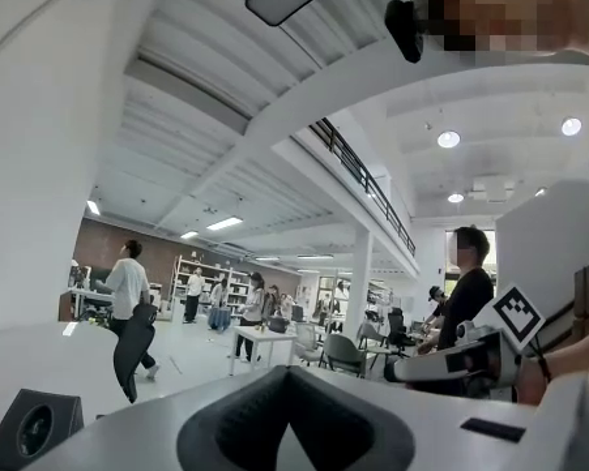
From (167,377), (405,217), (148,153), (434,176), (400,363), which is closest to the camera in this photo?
(400,363)

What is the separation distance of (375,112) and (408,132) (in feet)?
3.849

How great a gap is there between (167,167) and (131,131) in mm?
812

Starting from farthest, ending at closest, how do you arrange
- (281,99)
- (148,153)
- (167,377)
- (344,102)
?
(148,153) → (167,377) → (281,99) → (344,102)

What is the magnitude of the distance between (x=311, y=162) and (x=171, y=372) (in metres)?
3.241

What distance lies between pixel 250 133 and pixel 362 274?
8.469 ft

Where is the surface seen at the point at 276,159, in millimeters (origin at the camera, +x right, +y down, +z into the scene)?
(-172, -747, 1919)

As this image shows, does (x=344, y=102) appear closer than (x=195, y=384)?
Yes

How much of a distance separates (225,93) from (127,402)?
79.07 inches

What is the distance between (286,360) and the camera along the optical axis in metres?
3.317

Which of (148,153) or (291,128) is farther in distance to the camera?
(148,153)

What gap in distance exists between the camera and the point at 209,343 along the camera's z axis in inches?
136.29

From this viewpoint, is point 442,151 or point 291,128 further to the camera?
point 442,151

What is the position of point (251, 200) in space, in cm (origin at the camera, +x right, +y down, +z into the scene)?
(-75.2, -63.5, 346.0)

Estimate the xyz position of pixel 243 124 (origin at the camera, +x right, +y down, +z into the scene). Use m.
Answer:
(-0.446, -1.030, 1.708)

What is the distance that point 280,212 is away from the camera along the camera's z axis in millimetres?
3812

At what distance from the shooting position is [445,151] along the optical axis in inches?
193.90

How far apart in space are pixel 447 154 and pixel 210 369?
768.4 cm

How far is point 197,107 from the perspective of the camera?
1385 mm

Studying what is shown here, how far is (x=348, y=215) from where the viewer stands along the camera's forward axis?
9.599 ft

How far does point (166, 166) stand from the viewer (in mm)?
2569

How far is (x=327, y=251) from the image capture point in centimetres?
504.5

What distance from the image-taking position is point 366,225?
320.5cm
